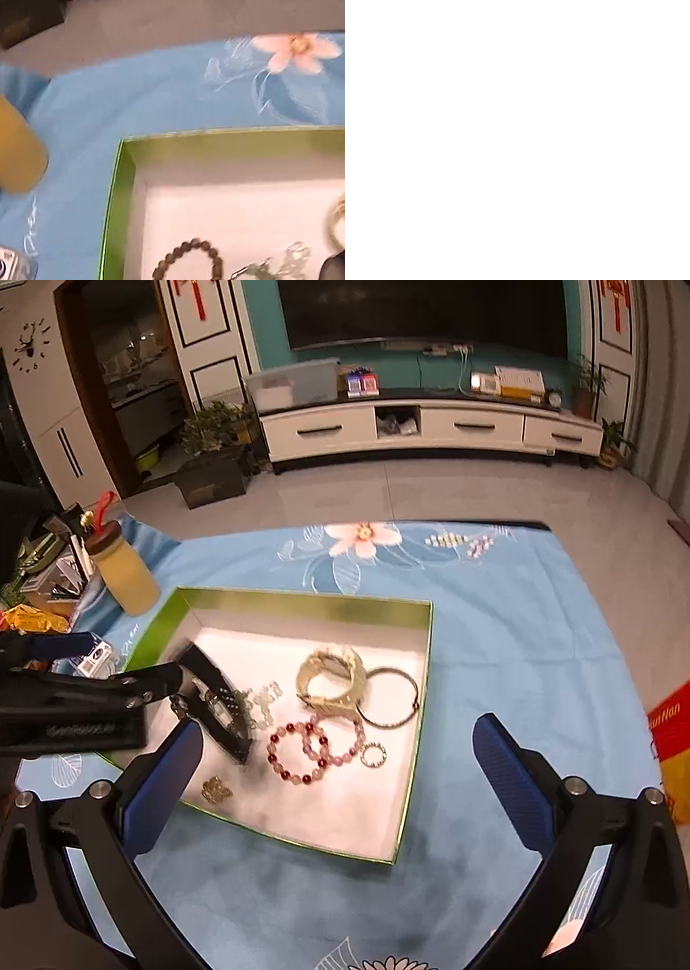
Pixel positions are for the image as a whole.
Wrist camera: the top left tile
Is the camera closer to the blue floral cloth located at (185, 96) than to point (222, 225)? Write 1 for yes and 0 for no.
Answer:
0
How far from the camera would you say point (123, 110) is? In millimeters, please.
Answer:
365
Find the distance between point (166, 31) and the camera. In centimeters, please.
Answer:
128.2
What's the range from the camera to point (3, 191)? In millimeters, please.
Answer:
332
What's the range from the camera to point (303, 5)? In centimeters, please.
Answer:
128.6
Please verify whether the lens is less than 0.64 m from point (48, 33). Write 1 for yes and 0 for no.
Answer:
0
